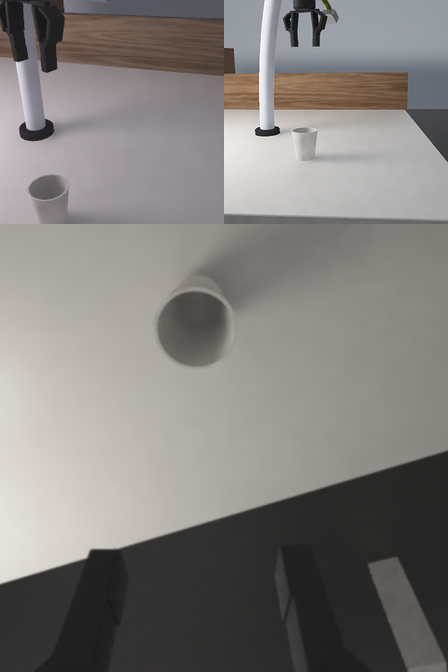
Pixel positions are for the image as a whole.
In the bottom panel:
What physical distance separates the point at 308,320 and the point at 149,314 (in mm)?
169

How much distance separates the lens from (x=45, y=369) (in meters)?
0.412

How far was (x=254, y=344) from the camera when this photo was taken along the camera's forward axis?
402 millimetres

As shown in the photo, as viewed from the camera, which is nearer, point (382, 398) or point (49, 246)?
point (49, 246)

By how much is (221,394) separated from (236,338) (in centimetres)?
13.3

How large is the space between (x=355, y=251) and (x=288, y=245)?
6.4cm

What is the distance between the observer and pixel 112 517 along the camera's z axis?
57.9 cm

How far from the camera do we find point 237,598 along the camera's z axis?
195.7 cm

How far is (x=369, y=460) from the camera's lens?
515mm

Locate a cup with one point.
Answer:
(196,325)

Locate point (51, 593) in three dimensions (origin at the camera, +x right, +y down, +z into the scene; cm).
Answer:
(-90.8, 76.5, 187.7)

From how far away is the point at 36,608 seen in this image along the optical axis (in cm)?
197.9

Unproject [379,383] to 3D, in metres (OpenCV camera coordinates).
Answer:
(0.186, -0.078, 0.437)

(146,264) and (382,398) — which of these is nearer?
(146,264)

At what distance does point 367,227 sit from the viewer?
0.334 meters

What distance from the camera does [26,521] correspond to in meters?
0.579

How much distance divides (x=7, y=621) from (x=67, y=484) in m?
2.075

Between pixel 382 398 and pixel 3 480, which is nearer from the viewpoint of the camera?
pixel 382 398
